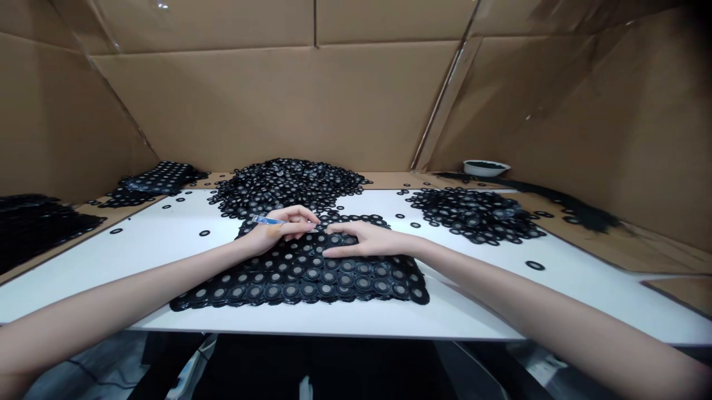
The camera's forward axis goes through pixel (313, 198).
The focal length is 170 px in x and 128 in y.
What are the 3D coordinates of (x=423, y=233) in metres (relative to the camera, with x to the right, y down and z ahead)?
(0.209, 0.088, 0.332)

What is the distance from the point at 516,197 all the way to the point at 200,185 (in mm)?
895

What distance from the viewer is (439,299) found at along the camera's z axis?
215 mm

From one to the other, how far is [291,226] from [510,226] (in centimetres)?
40.3

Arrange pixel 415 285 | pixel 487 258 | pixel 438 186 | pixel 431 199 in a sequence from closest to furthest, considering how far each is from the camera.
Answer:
pixel 415 285 < pixel 487 258 < pixel 431 199 < pixel 438 186

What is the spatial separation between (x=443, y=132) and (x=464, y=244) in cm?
47.3

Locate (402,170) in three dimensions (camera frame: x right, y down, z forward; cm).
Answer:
(32.4, -13.9, 63.7)

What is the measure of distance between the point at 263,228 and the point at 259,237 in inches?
0.69

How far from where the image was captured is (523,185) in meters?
0.504

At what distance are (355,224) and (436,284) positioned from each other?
0.480 ft

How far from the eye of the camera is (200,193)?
1.687 feet

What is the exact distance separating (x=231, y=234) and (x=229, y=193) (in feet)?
0.628

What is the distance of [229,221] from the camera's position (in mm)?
380

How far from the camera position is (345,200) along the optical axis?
46.1 centimetres

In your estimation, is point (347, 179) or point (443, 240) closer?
point (443, 240)

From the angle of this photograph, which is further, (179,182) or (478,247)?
(179,182)

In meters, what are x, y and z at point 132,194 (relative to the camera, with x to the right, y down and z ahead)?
(-0.511, -0.017, 0.490)

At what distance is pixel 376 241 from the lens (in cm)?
22.8

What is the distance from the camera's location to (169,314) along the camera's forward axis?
8.16 inches

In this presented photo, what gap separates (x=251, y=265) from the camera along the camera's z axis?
0.257 meters

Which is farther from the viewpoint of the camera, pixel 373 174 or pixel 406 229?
pixel 373 174

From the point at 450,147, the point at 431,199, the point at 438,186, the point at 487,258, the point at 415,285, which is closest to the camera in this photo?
the point at 415,285

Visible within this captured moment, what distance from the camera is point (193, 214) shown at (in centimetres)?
41.3
